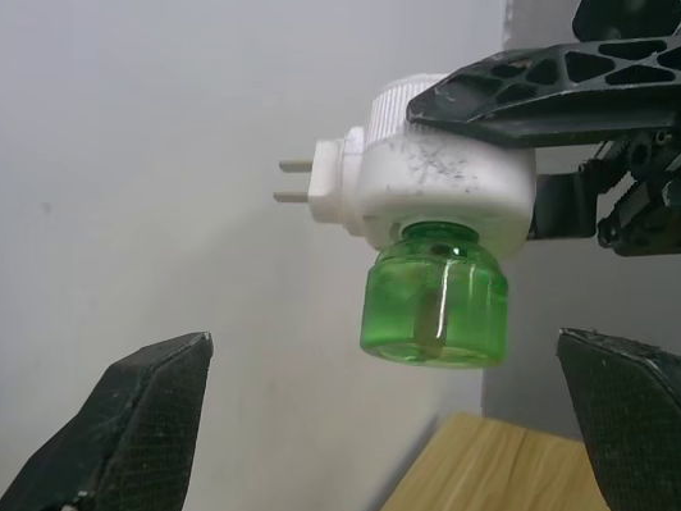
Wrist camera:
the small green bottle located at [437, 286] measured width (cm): 3.6
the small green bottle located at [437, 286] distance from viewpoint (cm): 12.5
